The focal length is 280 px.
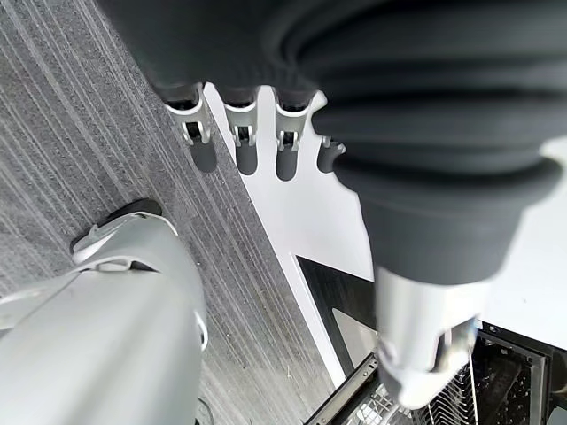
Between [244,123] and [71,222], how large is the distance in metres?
0.578

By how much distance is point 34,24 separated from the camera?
0.485 metres

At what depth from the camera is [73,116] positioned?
1.761 feet

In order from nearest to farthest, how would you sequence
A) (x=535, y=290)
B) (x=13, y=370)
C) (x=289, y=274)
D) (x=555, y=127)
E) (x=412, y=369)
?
1. (x=555, y=127)
2. (x=412, y=369)
3. (x=13, y=370)
4. (x=535, y=290)
5. (x=289, y=274)

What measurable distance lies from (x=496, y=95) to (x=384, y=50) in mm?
19

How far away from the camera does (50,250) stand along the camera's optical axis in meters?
0.550

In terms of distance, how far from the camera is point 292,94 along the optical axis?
122mm

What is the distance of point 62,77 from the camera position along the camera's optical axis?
519 mm

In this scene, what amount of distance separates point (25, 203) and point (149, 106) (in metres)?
0.301

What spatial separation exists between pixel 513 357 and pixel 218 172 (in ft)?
2.175

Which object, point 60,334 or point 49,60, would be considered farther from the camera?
point 49,60

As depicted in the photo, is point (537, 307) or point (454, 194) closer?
point (454, 194)

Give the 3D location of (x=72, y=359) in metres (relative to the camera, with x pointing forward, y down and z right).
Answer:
(0.191, 0.092, -0.149)

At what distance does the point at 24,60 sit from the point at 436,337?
73.3 cm

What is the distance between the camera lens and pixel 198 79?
81mm

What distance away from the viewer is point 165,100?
0.123 m

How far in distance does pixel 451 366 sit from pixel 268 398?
38.26 inches

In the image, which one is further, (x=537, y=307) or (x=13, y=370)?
(x=537, y=307)

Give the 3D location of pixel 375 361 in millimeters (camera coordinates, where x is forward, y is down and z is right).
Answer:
(425, 207, 134)

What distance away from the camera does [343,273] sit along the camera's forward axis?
0.609 meters

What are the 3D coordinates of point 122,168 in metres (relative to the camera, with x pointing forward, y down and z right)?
(0.592, -0.124, -0.352)

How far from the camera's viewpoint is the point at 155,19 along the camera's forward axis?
0.060 metres

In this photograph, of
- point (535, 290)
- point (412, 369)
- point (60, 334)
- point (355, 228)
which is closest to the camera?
point (412, 369)
